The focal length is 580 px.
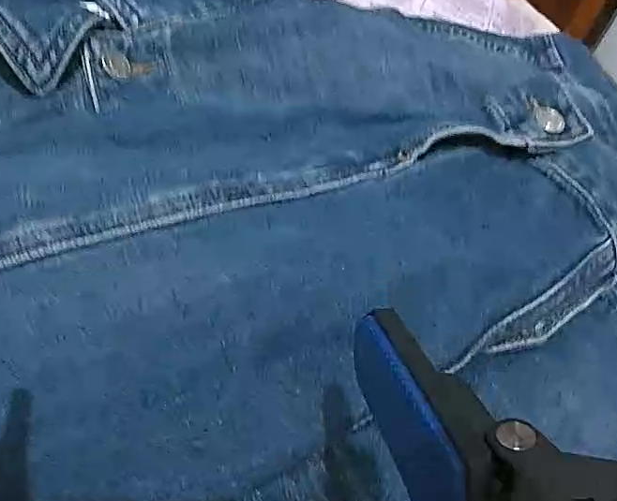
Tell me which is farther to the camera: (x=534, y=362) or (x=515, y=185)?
(x=515, y=185)

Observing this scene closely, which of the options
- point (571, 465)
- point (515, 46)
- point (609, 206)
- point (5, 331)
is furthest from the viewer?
point (515, 46)

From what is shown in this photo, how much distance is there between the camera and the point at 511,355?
20.4 cm

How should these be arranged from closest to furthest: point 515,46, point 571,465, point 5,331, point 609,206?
point 571,465
point 5,331
point 609,206
point 515,46

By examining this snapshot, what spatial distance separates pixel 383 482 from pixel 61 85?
0.656 ft

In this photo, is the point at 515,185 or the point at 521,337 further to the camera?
the point at 515,185

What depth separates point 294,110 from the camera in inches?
9.91

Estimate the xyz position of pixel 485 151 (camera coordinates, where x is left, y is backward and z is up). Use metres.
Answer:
(-0.086, -0.265, 0.044)

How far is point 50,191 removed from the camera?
19.6 cm

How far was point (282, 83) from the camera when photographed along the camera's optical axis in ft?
0.846

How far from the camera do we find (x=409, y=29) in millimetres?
296

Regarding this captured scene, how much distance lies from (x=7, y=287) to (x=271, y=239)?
9.4 centimetres

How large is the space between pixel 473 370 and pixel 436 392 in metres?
0.108

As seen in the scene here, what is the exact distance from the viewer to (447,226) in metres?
0.232

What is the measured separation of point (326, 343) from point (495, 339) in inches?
2.58

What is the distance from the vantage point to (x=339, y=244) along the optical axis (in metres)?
0.214

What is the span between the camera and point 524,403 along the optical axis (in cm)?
19.1

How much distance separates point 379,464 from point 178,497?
0.194 feet

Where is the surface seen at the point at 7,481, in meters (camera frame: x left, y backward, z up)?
(0.080, -0.138, -0.069)

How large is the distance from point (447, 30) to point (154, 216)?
8.65 inches

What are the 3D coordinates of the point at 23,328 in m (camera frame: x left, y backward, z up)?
(0.087, -0.163, -0.027)

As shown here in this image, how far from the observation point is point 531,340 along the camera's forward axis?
20.8 cm

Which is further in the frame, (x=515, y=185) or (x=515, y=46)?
(x=515, y=46)
